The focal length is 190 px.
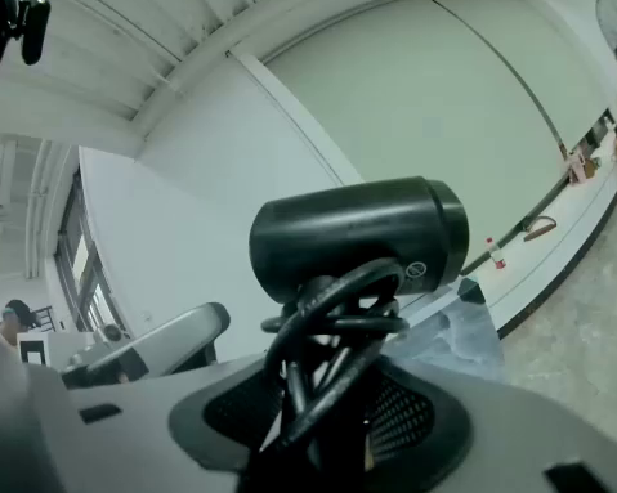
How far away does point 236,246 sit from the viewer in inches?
44.12

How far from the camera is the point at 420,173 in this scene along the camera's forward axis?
1.046 metres

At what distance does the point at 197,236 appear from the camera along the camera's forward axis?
3.868ft

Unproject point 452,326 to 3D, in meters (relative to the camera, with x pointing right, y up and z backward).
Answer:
(0.367, -0.201, -0.398)

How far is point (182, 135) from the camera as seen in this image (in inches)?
46.15

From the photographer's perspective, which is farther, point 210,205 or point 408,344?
point 210,205

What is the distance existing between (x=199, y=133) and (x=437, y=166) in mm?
1560

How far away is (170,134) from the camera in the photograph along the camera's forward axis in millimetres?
1196

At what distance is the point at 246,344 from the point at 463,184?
1.723m

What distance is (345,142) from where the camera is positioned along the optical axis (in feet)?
3.682

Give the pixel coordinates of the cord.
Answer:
[326,340]

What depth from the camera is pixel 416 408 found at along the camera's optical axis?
5.3 centimetres

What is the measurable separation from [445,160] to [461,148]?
163 millimetres

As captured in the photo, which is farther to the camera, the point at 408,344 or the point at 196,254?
the point at 196,254

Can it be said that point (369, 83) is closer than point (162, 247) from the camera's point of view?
Yes

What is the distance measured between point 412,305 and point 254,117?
1.335 m

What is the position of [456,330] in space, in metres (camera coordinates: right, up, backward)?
(0.380, -0.213, -0.395)

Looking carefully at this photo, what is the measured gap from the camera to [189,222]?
1187mm
